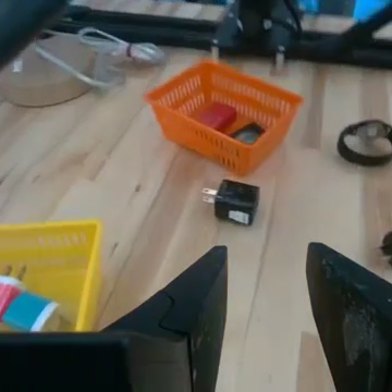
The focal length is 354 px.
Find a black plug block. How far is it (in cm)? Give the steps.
Pixel: (236, 202)
Endpoints: (224, 218), (235, 181)
Span in pixels = sqrt((235 - 224)^2 + (218 - 181)^2) = 39 px
True span ≈ 3.8 cm
Depth = focal length * true span / span in pixels = 354 * 3.8 / 39 = 34.5 cm
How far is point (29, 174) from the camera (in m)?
0.40
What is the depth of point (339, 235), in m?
0.35
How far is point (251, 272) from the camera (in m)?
0.32
